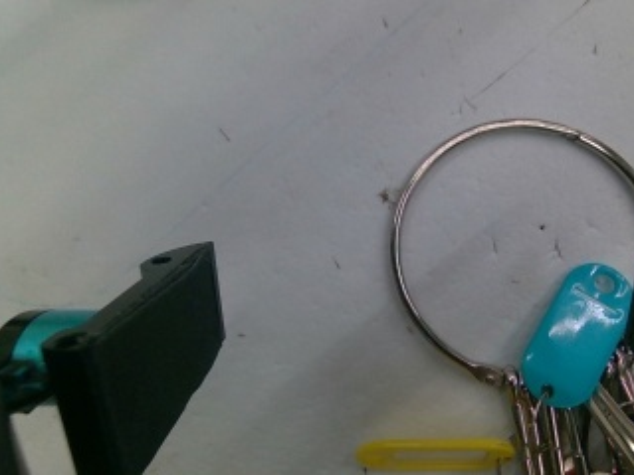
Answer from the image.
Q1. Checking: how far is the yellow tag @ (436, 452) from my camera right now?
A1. 13.4 centimetres from the camera.

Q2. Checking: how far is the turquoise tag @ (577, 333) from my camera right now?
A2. 12.8 centimetres from the camera.

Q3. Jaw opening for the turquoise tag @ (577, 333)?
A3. 2.2 centimetres or so.

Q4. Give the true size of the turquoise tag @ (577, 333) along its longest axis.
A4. Roughly 4.6 centimetres.

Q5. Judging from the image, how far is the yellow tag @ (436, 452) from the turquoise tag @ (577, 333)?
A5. 5.7 centimetres

